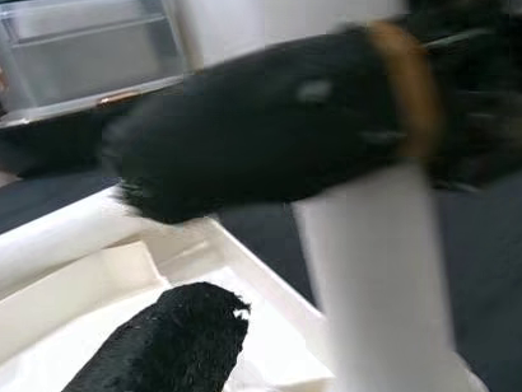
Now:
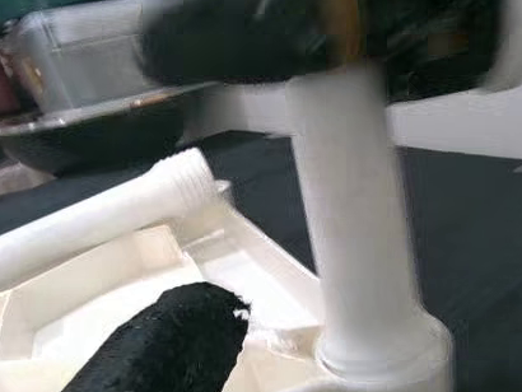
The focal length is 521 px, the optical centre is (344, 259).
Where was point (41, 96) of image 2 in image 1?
[3, 94]
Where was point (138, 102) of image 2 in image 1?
[105, 100]
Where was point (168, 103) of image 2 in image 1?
[138, 100]
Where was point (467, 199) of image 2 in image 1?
[447, 199]
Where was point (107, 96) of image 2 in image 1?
[73, 93]
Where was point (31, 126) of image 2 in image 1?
out of view
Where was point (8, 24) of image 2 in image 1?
out of view
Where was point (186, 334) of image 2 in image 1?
on the gripper
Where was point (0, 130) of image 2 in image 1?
out of view
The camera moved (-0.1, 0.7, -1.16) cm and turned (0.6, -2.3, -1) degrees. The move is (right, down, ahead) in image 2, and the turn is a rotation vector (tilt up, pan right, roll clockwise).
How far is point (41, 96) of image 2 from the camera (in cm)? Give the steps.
Same point in image 1: (3, 94)
Lens distortion: small
With the camera's turn undone = (3, 94) rotated by (-0.6, 2.3, 1) degrees = (36, 98)
Shift in x = 36 - 41 = -5 px, too small to triangulate
Estimated depth ~ 83.4 cm
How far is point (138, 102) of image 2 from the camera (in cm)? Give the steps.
Same point in image 1: (105, 100)
Lens distortion: small
With the camera's turn undone = (105, 100) rotated by (-0.6, 2.3, 1) degrees = (133, 105)
Shift in x = 133 - 138 = -5 px, too small to triangulate
Estimated depth ~ 78.8 cm
